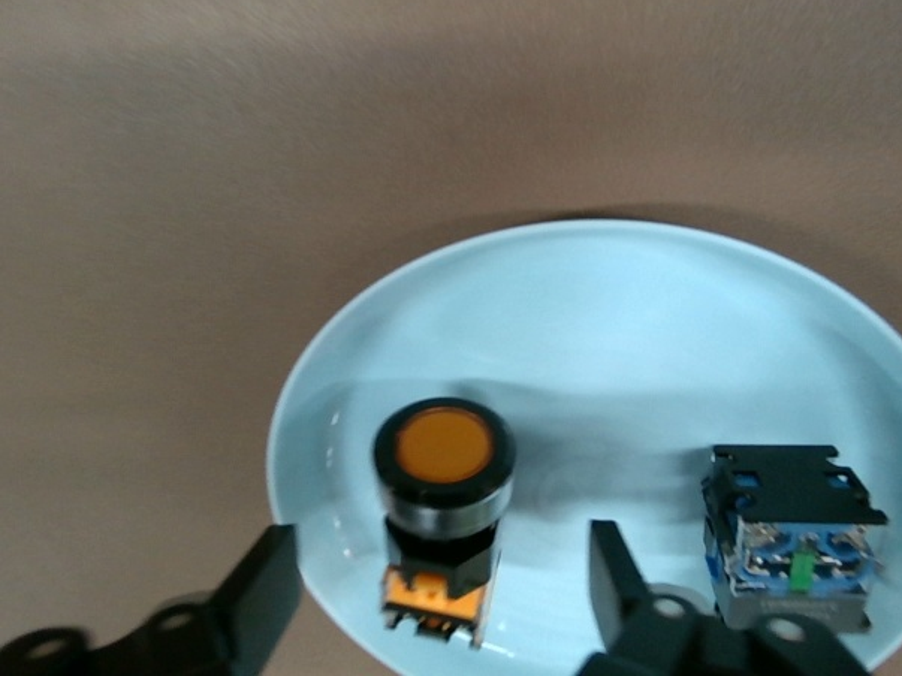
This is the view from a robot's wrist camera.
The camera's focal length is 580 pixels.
Q: Measure the sideways offset of the light blue plate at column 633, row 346 from the jaws.
a: 49 millimetres right b: 49 millimetres left
A: a
Q: How far does the camera sit from the light blue plate?
a: 236 millimetres b: 150 millimetres
A: b
Q: What is the separation between the fingertips and the component at column 443, row 455?
a: 64 millimetres b: 26 millimetres c: 41 millimetres d: 101 millimetres
A: c
Q: To aim straight at the light blue plate, how far up or down in the gripper frame should the gripper travel?
a: 57 millimetres down b: 57 millimetres up
A: b
